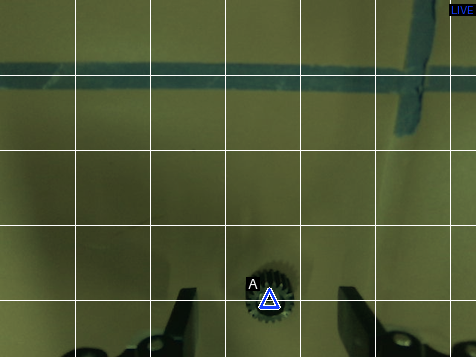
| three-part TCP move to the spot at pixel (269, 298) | right by 1 millimetre, up by 2 millimetres and forward by 0 millimetres |
